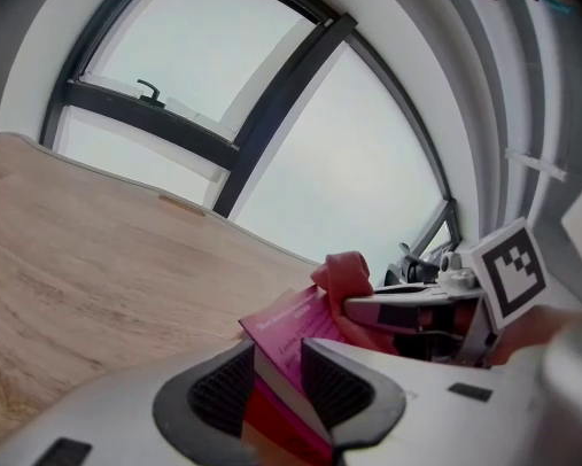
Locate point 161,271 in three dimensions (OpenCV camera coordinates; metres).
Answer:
(-0.157, 0.044, 0.174)

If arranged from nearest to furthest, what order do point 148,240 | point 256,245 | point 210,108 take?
point 148,240
point 256,245
point 210,108

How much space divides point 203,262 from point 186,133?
61.5 cm

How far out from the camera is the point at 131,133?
504 millimetres

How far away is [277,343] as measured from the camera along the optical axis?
0.328 feet

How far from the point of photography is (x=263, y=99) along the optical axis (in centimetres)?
59.8

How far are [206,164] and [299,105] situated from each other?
492 millimetres

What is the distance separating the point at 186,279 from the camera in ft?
0.62

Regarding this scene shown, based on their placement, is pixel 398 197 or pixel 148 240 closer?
pixel 148 240

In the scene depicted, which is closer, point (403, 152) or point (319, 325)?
point (319, 325)

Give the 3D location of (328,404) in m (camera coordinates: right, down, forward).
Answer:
(0.020, 0.081, 0.059)

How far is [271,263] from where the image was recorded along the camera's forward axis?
379 millimetres

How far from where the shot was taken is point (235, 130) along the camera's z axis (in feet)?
2.18

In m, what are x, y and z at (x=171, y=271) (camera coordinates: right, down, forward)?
(-0.149, 0.046, 0.184)

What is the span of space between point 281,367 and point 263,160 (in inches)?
31.58

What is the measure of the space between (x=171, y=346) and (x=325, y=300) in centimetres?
16.9

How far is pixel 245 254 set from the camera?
13.42 inches

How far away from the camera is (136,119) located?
47.3 cm

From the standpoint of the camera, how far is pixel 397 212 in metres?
1.18

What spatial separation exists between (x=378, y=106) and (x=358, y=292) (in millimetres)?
1095

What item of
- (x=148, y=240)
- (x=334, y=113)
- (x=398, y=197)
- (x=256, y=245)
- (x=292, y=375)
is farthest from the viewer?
(x=398, y=197)

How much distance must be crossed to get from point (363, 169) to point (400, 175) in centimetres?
32.8

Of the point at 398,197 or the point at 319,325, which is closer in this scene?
the point at 319,325
